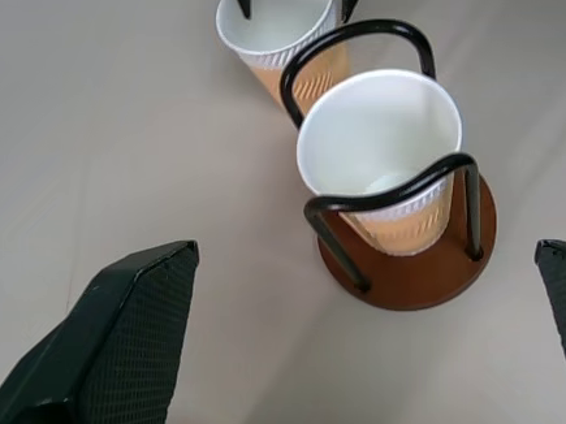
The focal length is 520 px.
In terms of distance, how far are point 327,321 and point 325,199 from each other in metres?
0.131

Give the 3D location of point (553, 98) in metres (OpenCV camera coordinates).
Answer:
(0.165, -0.070, 0.302)

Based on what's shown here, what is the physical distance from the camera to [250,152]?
36.1 cm

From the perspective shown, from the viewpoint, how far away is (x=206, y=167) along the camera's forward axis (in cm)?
36.9

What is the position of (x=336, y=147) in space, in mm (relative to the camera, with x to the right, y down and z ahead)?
(27, -32, 253)

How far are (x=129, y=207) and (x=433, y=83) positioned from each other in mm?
244

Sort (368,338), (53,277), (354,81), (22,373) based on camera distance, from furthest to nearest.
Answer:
(53,277), (368,338), (354,81), (22,373)

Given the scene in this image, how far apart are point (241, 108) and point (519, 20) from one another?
0.654ft

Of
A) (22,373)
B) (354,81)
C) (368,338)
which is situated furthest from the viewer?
(368,338)

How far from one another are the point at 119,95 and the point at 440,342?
31.5cm

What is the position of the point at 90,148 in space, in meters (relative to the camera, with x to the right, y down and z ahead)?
(-0.151, -0.050, 0.414)

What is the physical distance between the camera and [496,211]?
28.3cm

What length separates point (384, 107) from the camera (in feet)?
0.804

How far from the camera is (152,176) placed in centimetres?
38.3

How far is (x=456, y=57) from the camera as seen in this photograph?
0.335 meters

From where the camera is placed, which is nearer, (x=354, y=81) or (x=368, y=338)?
(x=354, y=81)

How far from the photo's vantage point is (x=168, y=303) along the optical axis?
8.8 centimetres

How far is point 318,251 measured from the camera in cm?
31.7

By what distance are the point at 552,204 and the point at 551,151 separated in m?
0.034

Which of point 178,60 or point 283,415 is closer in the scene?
point 283,415

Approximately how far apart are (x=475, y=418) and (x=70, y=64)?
1.386 ft

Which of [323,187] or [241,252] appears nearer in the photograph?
[323,187]

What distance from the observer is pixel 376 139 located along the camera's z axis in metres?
0.263
